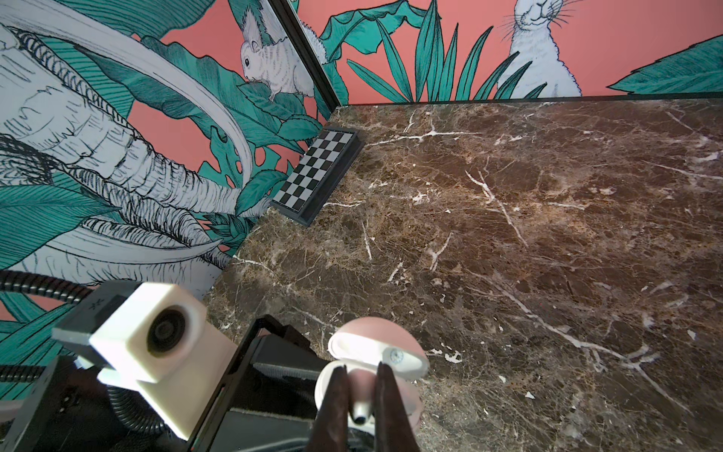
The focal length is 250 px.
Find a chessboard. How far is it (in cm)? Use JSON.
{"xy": [325, 164], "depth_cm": 60.2}
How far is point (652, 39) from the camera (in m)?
0.366
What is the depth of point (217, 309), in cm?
57.5
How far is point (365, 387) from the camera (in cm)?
9.2
